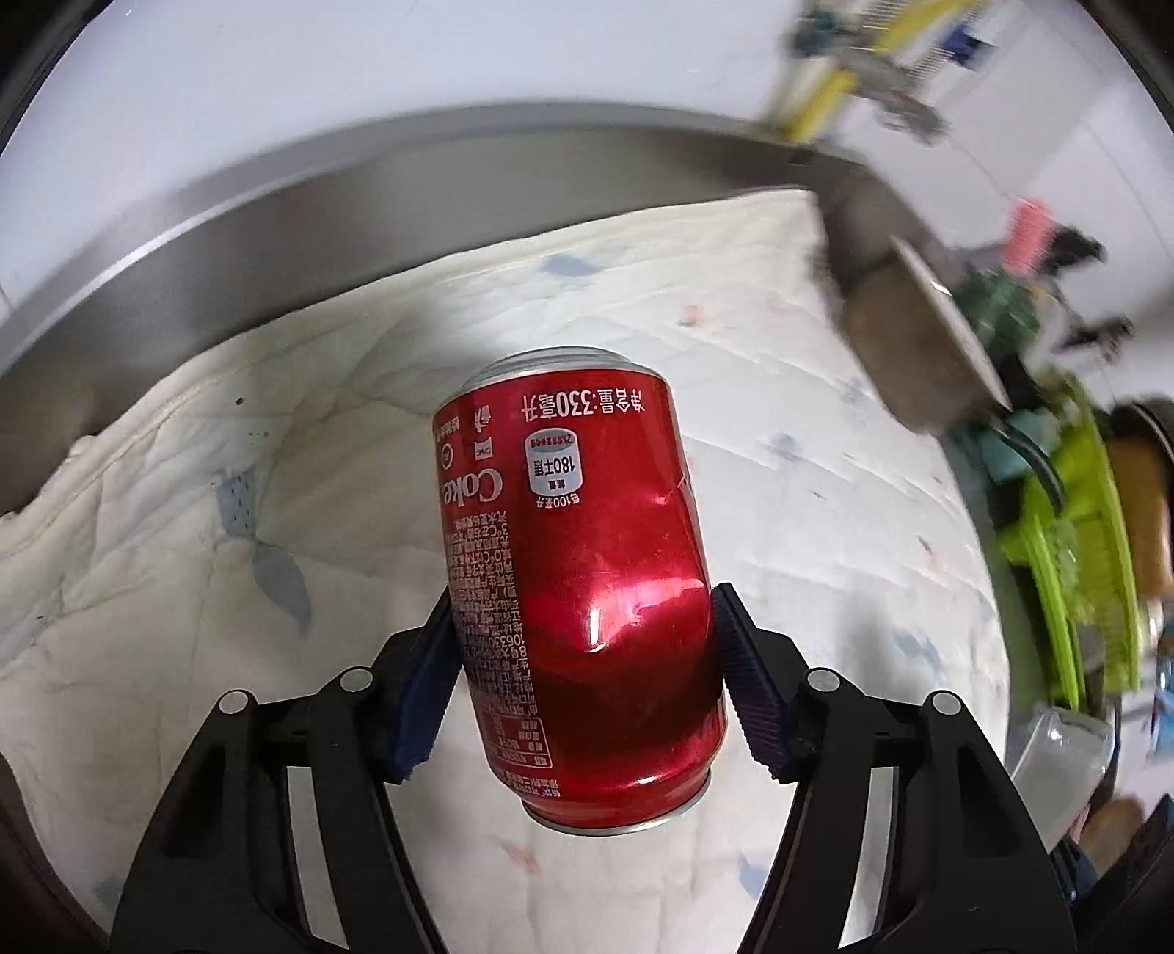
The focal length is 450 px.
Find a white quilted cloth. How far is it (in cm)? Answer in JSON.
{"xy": [221, 529], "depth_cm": 13.5}
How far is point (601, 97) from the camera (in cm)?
15.0
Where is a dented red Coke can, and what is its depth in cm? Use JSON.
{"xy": [580, 580], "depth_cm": 8.5}
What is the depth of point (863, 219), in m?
0.382
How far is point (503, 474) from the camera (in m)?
0.089
